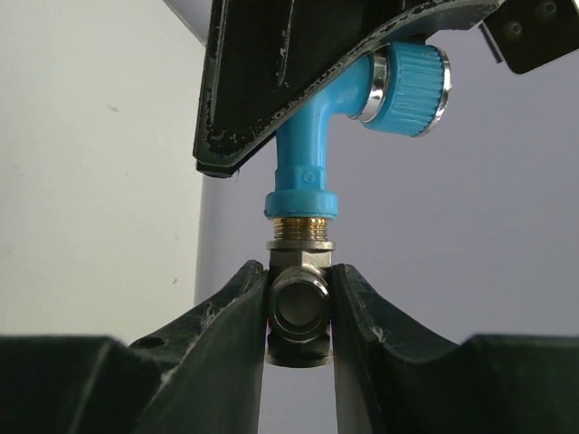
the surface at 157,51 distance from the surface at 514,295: 75.5 centimetres.
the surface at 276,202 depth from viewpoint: 13.6 centimetres.
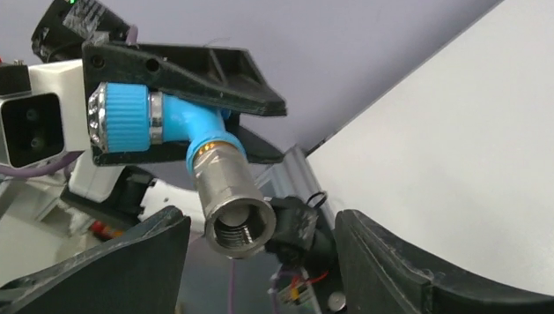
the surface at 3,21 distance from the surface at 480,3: 84.3 centimetres.
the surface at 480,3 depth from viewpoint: 74.1 centimetres.
